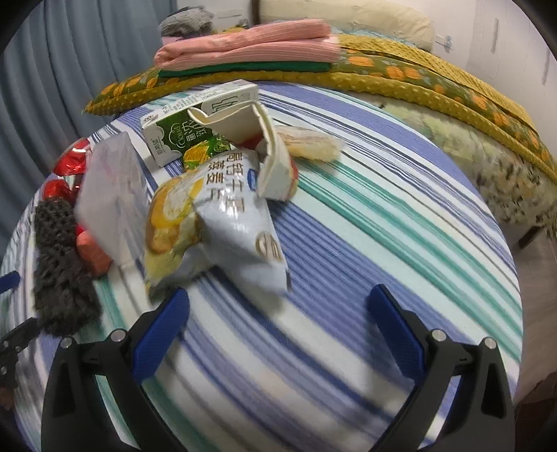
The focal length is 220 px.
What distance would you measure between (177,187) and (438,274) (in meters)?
0.173

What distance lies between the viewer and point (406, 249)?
0.129 meters

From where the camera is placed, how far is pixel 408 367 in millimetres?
61

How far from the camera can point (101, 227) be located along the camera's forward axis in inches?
3.73

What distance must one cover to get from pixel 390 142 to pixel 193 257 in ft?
0.734

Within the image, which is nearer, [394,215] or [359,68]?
[394,215]

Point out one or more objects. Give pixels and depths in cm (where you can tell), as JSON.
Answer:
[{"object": "pale snack bag", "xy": [214, 222], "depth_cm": 9.2}, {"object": "torn paper cup", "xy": [264, 152]}, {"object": "green-and-white carton", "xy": [171, 133], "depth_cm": 17.1}]

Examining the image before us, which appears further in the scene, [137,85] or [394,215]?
[137,85]

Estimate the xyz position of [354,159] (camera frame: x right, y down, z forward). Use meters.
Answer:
(0.069, -0.061, 0.183)

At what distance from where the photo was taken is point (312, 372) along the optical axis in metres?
0.090

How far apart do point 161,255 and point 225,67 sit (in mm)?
369

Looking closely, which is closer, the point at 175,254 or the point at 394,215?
the point at 175,254

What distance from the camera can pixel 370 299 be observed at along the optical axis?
0.109 m

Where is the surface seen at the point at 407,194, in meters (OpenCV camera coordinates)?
(0.108, -0.027, 0.158)

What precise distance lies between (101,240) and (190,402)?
0.107 metres

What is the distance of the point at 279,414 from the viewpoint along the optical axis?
7.7 cm

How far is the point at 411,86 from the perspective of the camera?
0.295 m

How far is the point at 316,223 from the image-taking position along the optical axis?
14.3 cm
